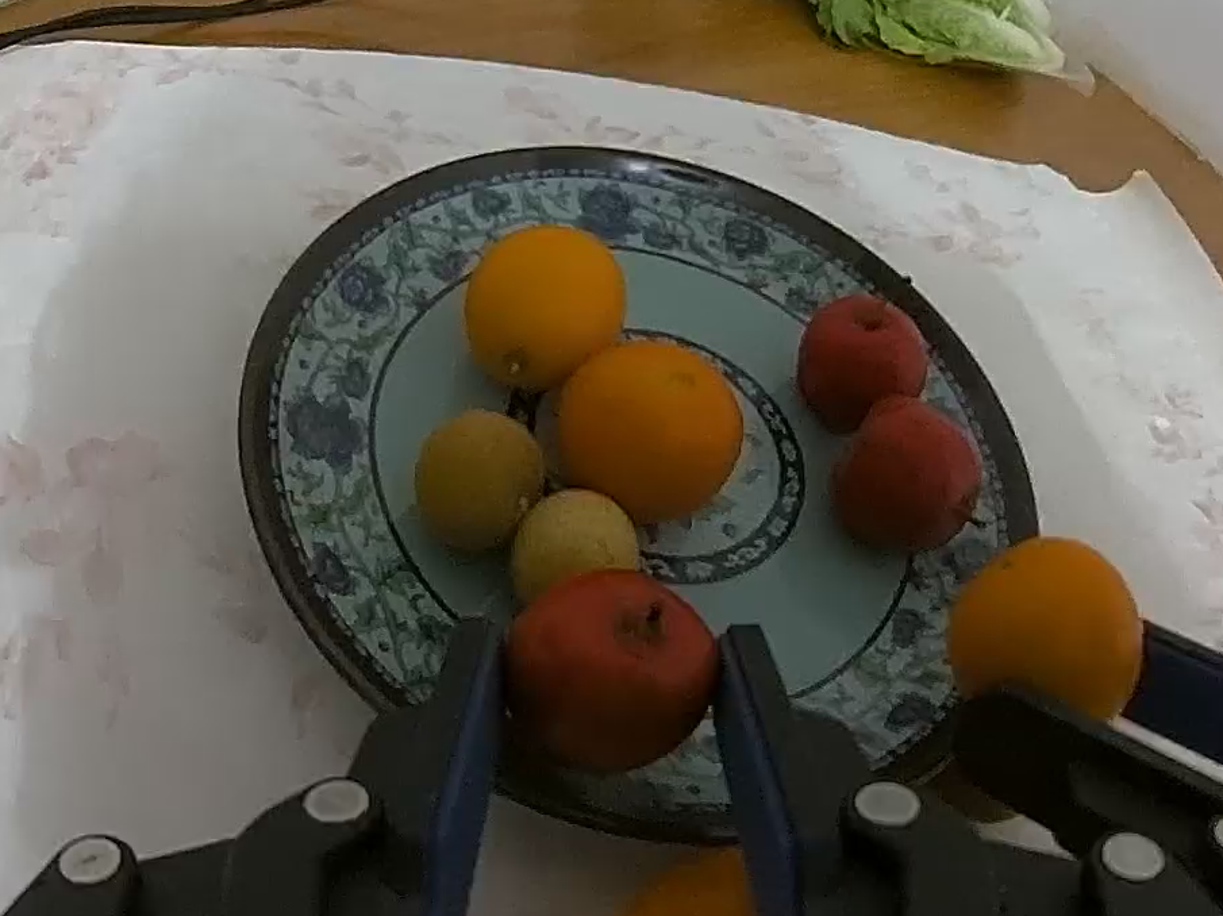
**Question:** Using only one horizontal arrow key, which one, left or right, walks a crosshair from the red apple onto the orange located at (x=1045, y=626)?
[A] right
[B] left
**Answer:** [A] right

**Question:** Suppose a hand passes sideways just in front of the lens, blocking the orange located at (x=1045, y=626) earlier than the red apple. From which side, right or left, did it enter?
[A] left
[B] right
**Answer:** [B] right

**Question:** To make the centring error on the blue floral plate located at (x=326, y=443) worse, should the camera be rotated right or left?
[A] right
[B] left
**Answer:** [A] right

